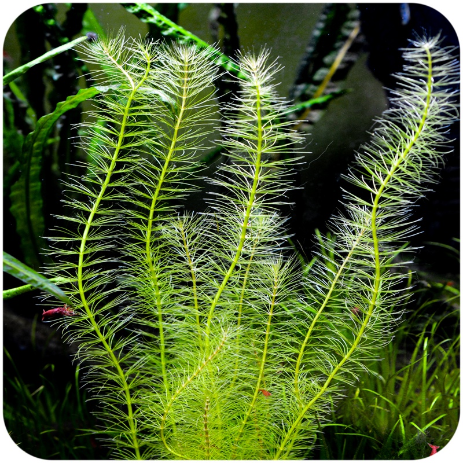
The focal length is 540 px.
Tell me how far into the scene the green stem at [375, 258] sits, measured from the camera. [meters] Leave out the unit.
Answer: 0.295
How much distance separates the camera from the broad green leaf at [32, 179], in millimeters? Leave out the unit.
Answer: 328
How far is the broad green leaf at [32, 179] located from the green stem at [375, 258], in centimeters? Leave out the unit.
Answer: 20.8
